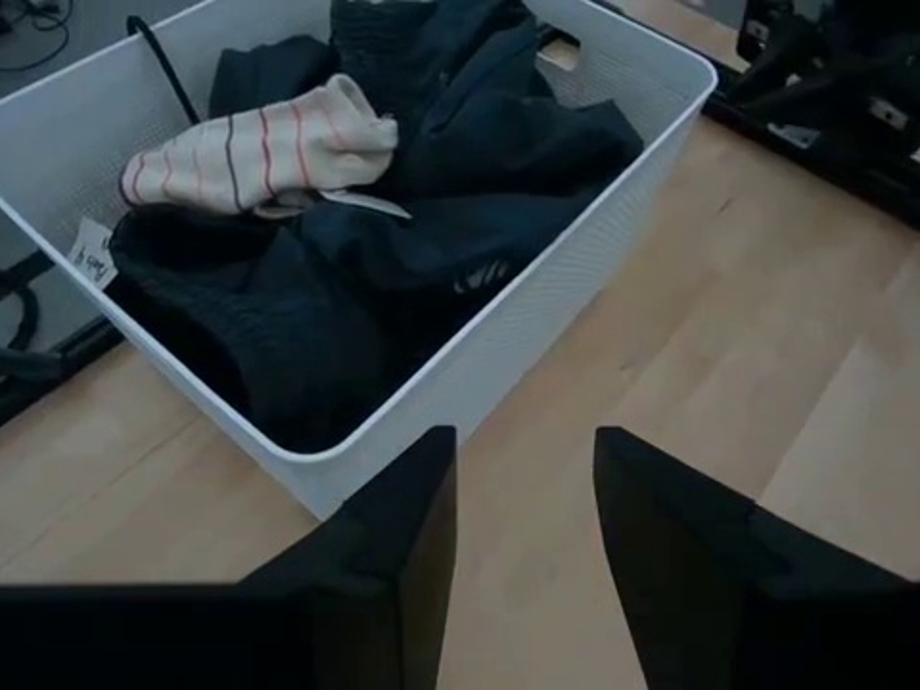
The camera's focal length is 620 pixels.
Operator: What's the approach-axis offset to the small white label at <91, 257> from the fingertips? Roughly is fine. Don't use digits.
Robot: Two hundred seventy-seven millimetres.
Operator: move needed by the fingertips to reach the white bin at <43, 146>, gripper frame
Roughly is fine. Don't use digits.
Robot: Left by two hundred sixty-six millimetres / up by forty-five millimetres / forward by two hundred eighty-six millimetres.
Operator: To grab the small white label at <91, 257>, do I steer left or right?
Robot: Left.
